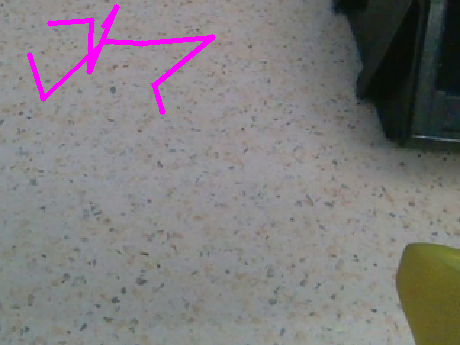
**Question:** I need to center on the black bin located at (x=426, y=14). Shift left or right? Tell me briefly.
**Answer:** My answer: right.

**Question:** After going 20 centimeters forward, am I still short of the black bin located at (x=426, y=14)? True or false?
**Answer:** false

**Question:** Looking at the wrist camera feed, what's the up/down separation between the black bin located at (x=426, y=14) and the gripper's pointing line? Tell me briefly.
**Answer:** Around 2.7 centimeters up, I think.

